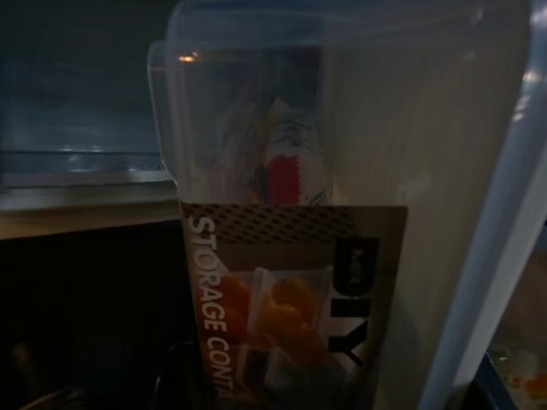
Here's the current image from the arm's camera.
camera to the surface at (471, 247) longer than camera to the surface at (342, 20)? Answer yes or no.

No

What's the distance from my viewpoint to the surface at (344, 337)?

72 millimetres

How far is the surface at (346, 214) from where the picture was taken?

65 millimetres

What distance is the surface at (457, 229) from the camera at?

88 millimetres

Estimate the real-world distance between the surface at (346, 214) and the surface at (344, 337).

27 millimetres

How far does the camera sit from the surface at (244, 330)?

70 millimetres

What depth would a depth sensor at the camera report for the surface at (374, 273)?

68 millimetres

